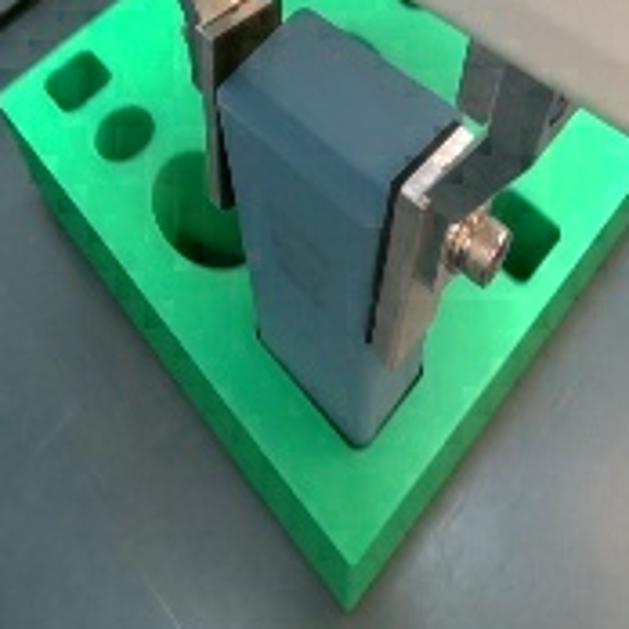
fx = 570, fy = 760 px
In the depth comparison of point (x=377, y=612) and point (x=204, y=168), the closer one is point (x=377, y=612).
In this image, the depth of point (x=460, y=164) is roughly 0.108 m.
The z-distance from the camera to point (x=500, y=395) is 0.222 m.
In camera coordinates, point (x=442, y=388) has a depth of 0.190 m.
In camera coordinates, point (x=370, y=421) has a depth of 0.175 m.
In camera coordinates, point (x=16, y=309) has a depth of 0.268 m.
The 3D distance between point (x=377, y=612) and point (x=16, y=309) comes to 0.200 m.
